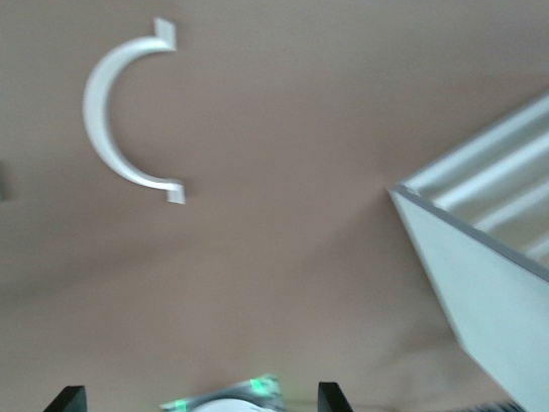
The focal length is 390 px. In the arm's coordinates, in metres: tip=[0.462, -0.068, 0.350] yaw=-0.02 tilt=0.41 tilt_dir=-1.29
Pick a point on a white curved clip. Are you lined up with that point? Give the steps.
White curved clip: at (117, 60)
Spot straight below the gripper: (181, 163)
Error right in the picture ≈ -0.059 m
Error up in the picture ≈ 0.117 m
Picture right, in the arm's axes = (cos(yaw), sin(yaw)) = (cos(-0.02), sin(-0.02)) = (1.000, -0.020)
Picture up, in the arm's axes = (-sin(yaw), cos(yaw)) = (0.020, 1.000)
Move = error right × picture right + error up × picture up = -0.059 × (1.000, -0.020) + 0.117 × (0.020, 1.000) = (-0.057, 0.118) m
New position = tip + move = (0.462, -0.068) + (-0.057, 0.118) = (0.405, 0.050) m
Length of the move = √((-0.057)² + 0.118²) = 0.131 m
Lined up (within 0.02 m)? 0.131 ≥ 0.02, so no
